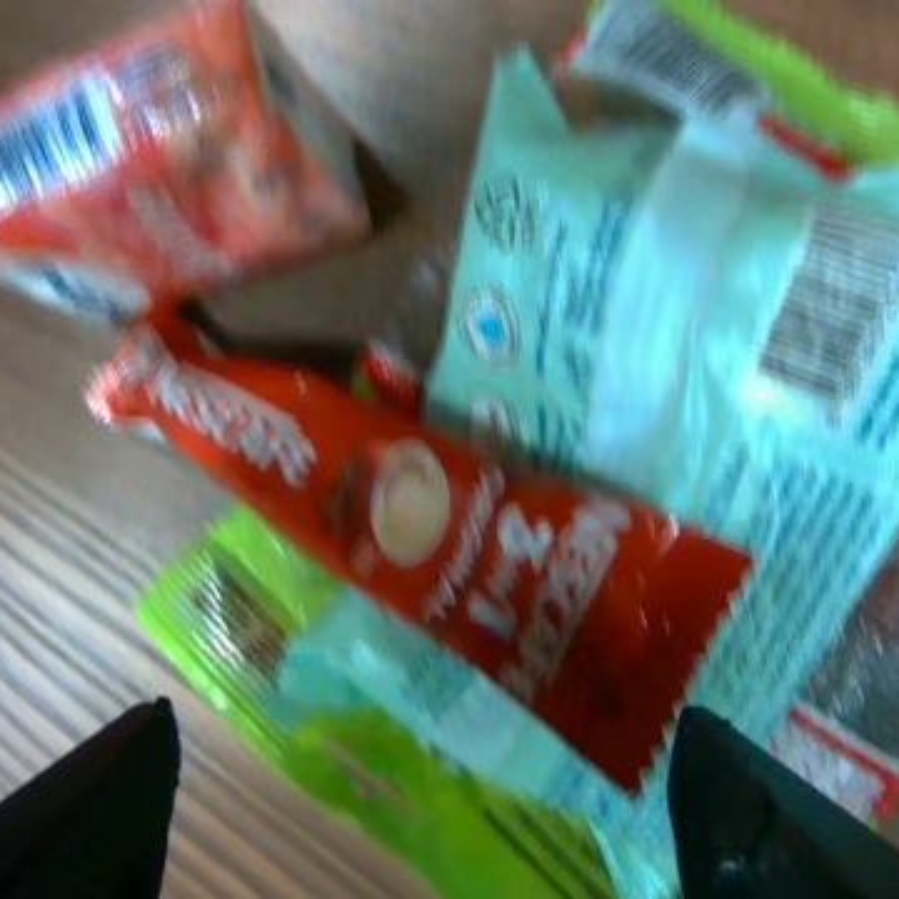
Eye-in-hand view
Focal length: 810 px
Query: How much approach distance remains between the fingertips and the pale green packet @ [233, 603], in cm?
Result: The pale green packet @ [233, 603] is 6.9 centimetres ahead.
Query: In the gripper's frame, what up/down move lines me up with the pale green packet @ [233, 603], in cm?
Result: For the arm to point straight at the pale green packet @ [233, 603], its up/down shift in the end effector's frame is 2.9 centimetres down.
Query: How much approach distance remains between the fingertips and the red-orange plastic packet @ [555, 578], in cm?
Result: The red-orange plastic packet @ [555, 578] is 2.3 centimetres ahead.
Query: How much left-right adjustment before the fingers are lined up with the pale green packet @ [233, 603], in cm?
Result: For the pale green packet @ [233, 603]: 4.0 centimetres to the left.
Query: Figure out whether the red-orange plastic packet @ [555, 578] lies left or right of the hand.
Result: Looks like right.
